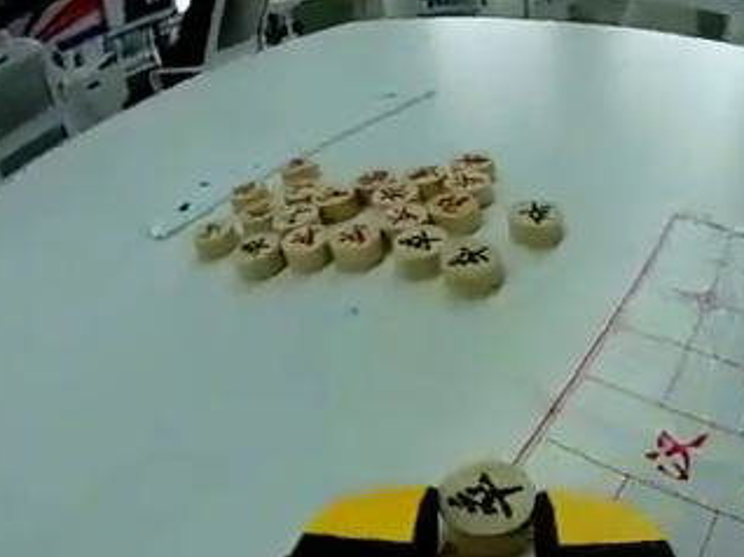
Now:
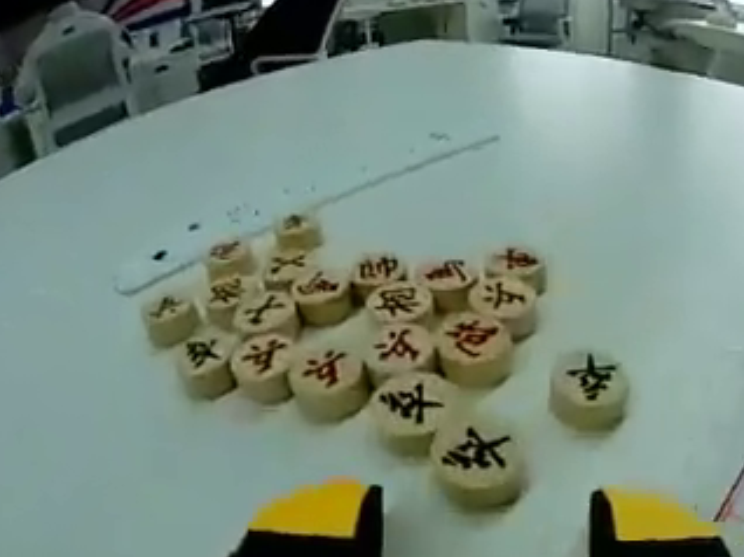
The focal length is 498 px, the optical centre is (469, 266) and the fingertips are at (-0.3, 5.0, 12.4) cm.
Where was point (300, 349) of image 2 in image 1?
[331, 230]
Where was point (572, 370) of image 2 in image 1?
[522, 210]
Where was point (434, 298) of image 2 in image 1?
[419, 189]
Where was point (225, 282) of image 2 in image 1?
[256, 206]
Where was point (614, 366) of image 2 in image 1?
[550, 205]
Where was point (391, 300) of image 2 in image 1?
[390, 193]
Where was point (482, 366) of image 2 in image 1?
[462, 219]
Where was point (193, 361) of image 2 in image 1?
[250, 253]
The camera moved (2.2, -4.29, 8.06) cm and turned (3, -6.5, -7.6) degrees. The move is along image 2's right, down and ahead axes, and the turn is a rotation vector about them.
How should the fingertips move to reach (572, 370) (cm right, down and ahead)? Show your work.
Same point in image 1: (522, 210)
Lens distortion: small
Corrected for the turn = (522, 210) rotated by (-3, 6.5, 7.6) degrees = (585, 247)
Parallax in y = 247 - 370 = -123 px
Pixels from centre = 247 - 266 = -19 px
Depth = (focal length · move down - pixels from centre · move ahead) / parallax = (498 · (-4.29) - (-19) · 8.06) / (-123) = (-2136.42 - (-153.14)) / (-123) = -1983.28 / (-123) = 16.1 cm
Right of the camera = (x - centre x) · depth / focal length = (572 - 469) · 16.1 / 498 = 3.3 cm
Down from the camera = (y - centre y) · depth / focal length = (370 - 266) · 16.1 / 498 = 3.4 cm
From the fingertips = (right, down, depth) - fingertips = (3.3, 3.4, 16.1) - (-0.3, 5.0, 12.4) = (3.6, -1.6, 3.7) cm
Between the fingers? no
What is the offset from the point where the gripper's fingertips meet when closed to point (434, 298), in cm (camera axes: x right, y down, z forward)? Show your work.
Same point in image 1: (419, 189)
Lens distortion: small
Corrected for the turn = (419, 189) rotated by (-3, 6.5, 7.6) degrees = (484, 214)
Parallax in y = 214 - 298 = -84 px
Pixels from centre = 214 - 266 = -52 px
Depth = (focal length · move down - pixels from centre · move ahead) / parallax = (498 · (-4.29) - (-52) · 8.06) / (-84) = (-2136.42 - (-419.12)) / (-84) = -1717.3 / (-84) = 20.4 cm
Right of the camera = (x - centre x) · depth / focal length = (434 - 469) · 20.4 / 498 = -1.4 cm
Down from the camera = (y - centre y) · depth / focal length = (298 - 266) · 20.4 / 498 = 1.3 cm
From the fingertips = (right, down, depth) - fingertips = (-1.4, 1.3, 20.4) - (-0.3, 5.0, 12.4) = (-1.1, -3.7, 8.0) cm
Between the fingers? no
